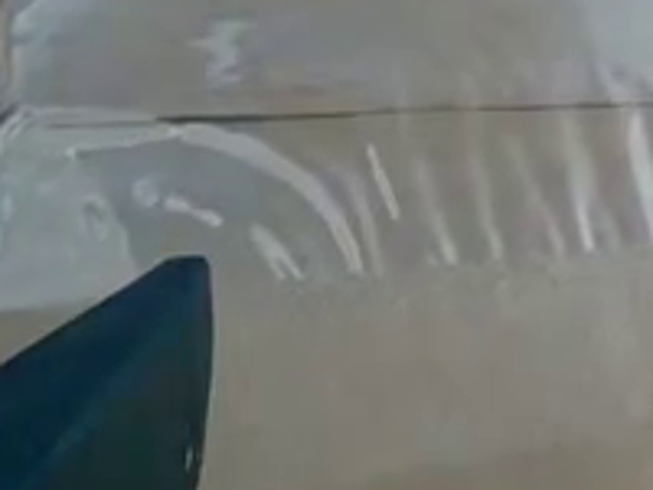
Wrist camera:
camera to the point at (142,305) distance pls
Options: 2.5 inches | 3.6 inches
3.6 inches
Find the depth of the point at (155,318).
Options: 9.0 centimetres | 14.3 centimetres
9.0 centimetres
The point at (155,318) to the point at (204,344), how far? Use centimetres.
1.3 centimetres
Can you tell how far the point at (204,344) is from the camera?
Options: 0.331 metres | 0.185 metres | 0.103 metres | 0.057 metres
0.103 metres
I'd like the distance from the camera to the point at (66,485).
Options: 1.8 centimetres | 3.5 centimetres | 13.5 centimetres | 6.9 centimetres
6.9 centimetres
